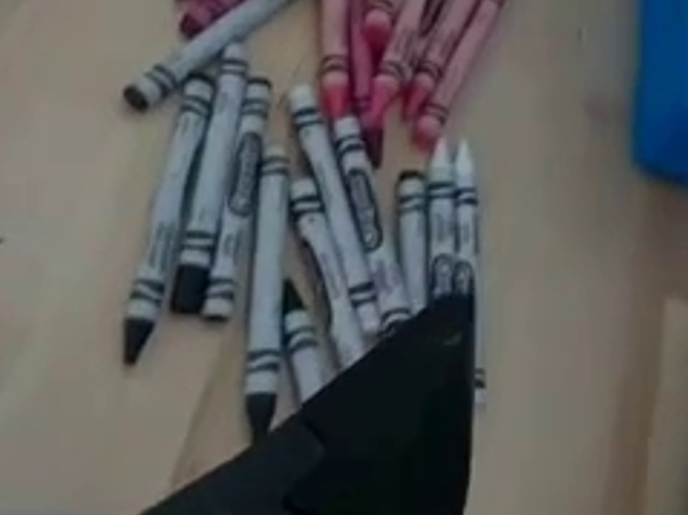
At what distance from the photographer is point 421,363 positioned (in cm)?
8.6

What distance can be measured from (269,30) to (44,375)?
5.20 inches

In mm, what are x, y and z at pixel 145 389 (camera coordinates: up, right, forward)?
(-35, -51, 266)

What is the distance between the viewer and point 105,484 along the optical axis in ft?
0.83

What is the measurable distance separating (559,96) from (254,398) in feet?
0.53

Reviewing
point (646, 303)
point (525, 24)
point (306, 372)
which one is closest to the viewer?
point (306, 372)

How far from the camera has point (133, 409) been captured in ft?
0.86

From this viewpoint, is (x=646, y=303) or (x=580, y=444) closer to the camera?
(x=580, y=444)

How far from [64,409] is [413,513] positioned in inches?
7.93

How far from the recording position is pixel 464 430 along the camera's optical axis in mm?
95

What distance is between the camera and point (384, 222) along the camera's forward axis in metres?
0.30

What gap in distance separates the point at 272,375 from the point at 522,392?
80mm

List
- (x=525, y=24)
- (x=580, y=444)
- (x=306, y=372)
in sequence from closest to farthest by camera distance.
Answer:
(x=306, y=372) → (x=580, y=444) → (x=525, y=24)

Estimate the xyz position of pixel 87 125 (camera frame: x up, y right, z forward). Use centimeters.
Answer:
(4.0, -7.4, 29.0)

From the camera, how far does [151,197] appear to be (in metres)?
0.29

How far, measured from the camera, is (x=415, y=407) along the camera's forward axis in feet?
0.25

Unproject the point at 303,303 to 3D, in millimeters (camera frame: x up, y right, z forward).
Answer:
(-13, -10, 280)

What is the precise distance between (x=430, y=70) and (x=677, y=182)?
4.16 inches

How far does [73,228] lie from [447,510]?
0.687 ft

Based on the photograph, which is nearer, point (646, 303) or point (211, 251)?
point (211, 251)

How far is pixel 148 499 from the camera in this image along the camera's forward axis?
25.6 centimetres

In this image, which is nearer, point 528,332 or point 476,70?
point 528,332

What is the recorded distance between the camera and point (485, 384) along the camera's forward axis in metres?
0.28
